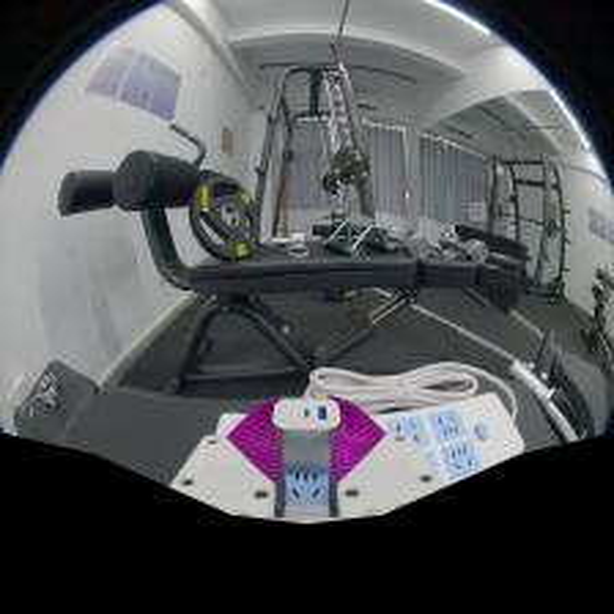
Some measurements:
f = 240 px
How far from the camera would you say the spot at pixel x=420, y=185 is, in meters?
about 3.79 m
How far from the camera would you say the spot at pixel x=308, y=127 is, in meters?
about 3.37 m
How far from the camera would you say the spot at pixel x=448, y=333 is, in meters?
about 1.42 m
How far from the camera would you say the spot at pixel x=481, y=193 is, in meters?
about 3.68 m
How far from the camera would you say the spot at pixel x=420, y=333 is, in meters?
about 1.45 m
